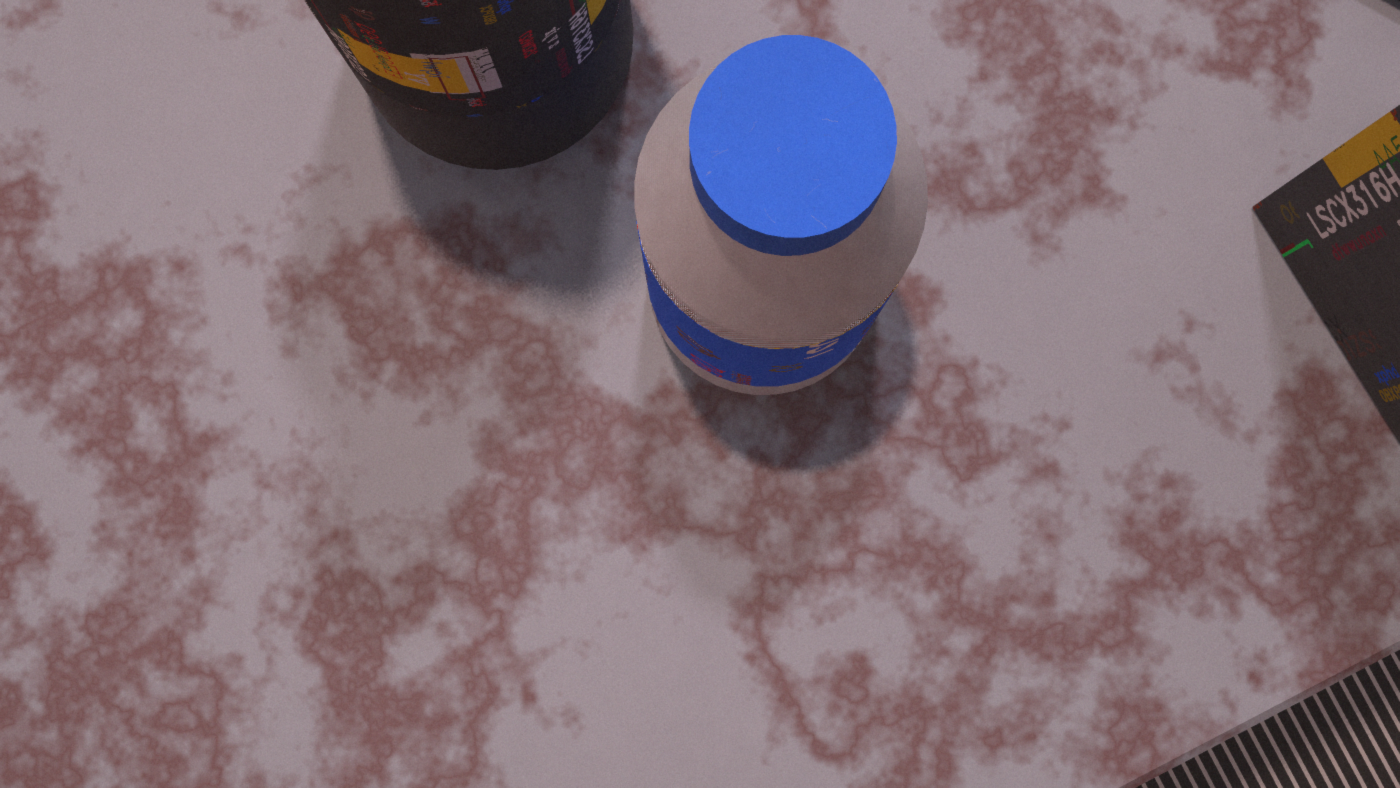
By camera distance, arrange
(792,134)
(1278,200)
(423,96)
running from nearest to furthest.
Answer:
(792,134), (423,96), (1278,200)

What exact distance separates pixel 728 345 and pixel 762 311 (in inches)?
0.96

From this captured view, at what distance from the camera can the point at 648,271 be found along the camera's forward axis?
290 mm

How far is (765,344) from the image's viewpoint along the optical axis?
276 millimetres

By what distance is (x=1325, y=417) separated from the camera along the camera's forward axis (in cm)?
34.6

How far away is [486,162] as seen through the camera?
34.7cm

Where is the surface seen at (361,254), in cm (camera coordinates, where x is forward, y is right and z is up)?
(35.0, -7.2, 3.0)

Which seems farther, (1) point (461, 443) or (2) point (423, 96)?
(1) point (461, 443)

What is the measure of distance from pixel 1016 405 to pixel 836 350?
6.1cm

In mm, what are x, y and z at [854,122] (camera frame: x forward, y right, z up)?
(237, 22, 39)

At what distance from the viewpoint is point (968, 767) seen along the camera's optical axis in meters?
0.338

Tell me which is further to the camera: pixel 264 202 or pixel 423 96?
pixel 264 202

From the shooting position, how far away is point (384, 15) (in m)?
0.259

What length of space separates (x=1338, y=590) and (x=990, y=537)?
0.073 metres

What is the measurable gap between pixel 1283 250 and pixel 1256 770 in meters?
0.771

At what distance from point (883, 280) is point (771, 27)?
110 millimetres

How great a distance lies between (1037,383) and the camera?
1.139ft

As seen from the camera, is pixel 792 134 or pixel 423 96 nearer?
pixel 792 134

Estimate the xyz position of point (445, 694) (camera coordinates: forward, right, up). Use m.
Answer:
(0.339, -0.052, -0.062)

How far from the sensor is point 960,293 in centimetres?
34.9

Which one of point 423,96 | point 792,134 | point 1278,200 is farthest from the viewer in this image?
point 1278,200

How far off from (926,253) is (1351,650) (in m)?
0.120

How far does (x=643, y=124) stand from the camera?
0.354 metres
